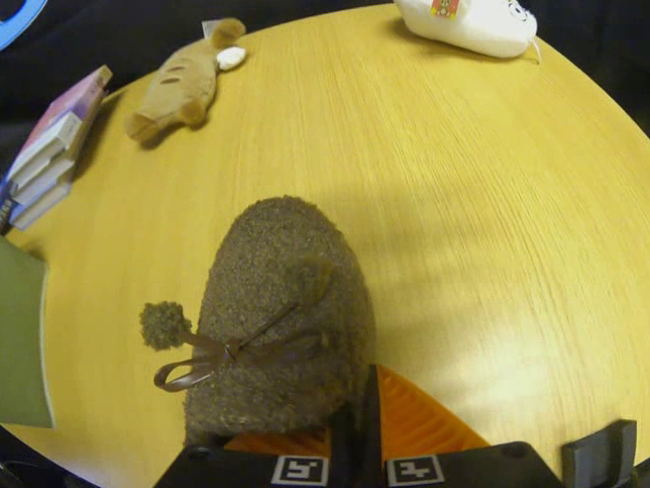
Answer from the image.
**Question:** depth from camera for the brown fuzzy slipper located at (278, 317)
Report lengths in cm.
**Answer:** 12.0 cm or so.

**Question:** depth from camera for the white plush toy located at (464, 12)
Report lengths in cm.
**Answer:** 22.4 cm or so.

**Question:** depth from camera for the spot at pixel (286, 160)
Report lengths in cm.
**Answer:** 29.7 cm or so.

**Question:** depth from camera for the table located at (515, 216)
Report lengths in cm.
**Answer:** 20.5 cm or so.

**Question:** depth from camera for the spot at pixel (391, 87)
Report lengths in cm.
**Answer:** 31.1 cm or so.

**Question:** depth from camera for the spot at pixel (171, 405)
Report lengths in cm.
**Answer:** 21.7 cm or so.

